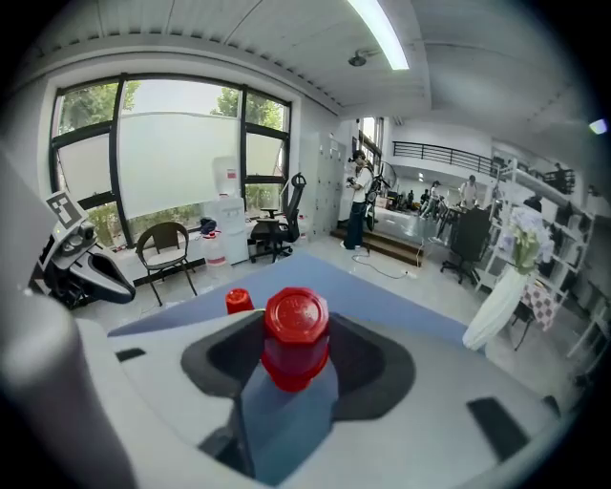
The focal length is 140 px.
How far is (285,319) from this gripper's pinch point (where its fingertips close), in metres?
0.013

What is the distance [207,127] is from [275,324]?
2.517 metres

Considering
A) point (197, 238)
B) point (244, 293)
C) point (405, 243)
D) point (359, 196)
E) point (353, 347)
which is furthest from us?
point (405, 243)

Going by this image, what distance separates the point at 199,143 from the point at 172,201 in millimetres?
880

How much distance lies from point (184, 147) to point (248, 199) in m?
1.280

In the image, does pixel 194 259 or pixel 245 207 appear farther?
pixel 245 207

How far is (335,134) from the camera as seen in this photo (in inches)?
108.52

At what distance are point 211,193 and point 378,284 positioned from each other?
260.4cm

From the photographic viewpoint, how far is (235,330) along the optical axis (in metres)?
0.068

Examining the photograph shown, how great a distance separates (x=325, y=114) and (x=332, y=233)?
8.374ft

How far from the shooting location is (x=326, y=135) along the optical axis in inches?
79.16

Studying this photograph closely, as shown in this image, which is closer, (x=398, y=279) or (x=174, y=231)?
(x=174, y=231)

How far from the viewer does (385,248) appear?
2.276 m

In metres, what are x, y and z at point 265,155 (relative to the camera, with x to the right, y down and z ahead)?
(-0.546, -1.571, 2.277)

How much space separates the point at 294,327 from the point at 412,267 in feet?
8.458

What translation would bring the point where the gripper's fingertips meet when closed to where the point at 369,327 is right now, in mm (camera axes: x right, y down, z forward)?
(47, -8, -38)

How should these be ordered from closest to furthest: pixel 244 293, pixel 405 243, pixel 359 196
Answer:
pixel 244 293
pixel 359 196
pixel 405 243

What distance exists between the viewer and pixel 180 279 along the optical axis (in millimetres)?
1471

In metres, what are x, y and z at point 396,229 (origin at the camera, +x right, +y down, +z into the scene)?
(2.304, -0.340, 2.941)

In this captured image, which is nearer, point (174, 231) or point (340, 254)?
point (174, 231)

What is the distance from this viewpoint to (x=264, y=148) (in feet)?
7.246

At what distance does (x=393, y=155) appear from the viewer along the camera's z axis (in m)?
5.151

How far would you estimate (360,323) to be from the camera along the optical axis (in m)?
0.072

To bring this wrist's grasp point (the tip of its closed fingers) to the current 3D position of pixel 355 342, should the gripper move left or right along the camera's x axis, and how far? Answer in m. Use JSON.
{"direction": "right", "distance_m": 0.039}

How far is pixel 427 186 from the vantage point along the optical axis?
4.646m

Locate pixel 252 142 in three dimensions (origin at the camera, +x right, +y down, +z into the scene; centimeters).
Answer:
(-72.3, -165.8, 201.5)

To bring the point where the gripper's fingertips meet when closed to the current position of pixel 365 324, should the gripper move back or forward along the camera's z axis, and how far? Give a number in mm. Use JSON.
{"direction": "back", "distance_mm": 36}
